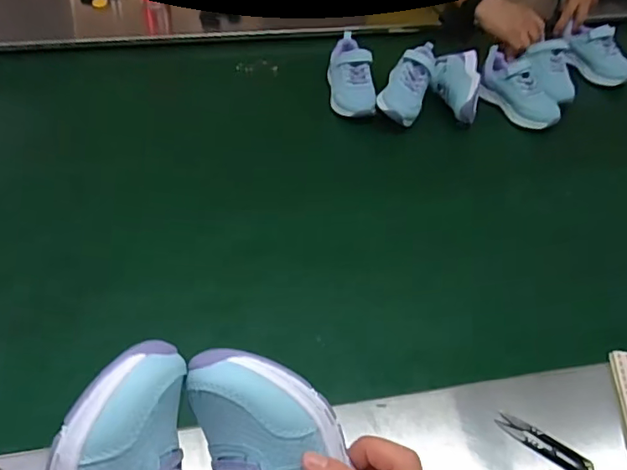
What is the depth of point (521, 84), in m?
0.906
